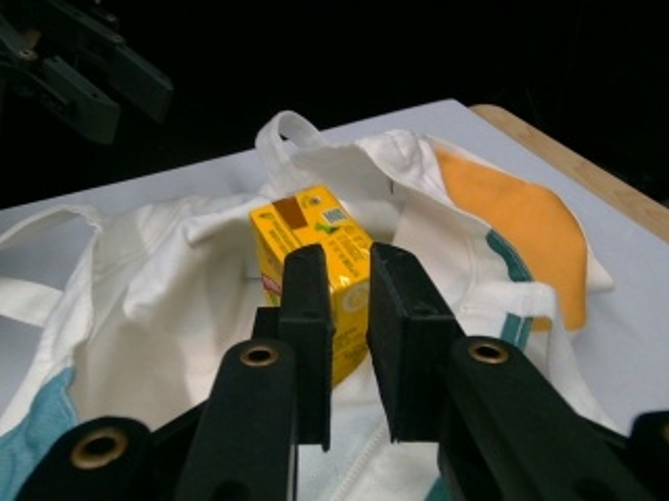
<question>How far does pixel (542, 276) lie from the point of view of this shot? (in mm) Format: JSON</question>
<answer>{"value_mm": 240}</answer>
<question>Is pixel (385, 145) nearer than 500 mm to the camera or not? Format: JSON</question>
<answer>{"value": true}</answer>
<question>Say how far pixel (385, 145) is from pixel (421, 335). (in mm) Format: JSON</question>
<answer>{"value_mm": 189}</answer>
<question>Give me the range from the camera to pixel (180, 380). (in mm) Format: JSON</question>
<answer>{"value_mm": 236}</answer>
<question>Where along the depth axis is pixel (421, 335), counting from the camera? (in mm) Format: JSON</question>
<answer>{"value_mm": 77}</answer>
